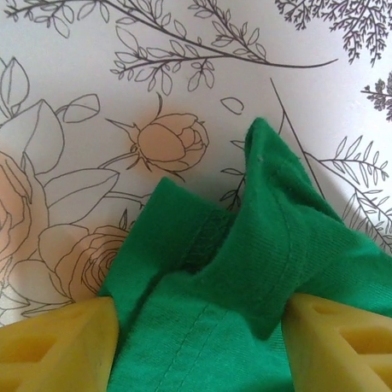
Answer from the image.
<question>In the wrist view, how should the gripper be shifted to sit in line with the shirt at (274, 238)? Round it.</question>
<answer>Right by 0.02 metres; up by 0.02 metres.</answer>
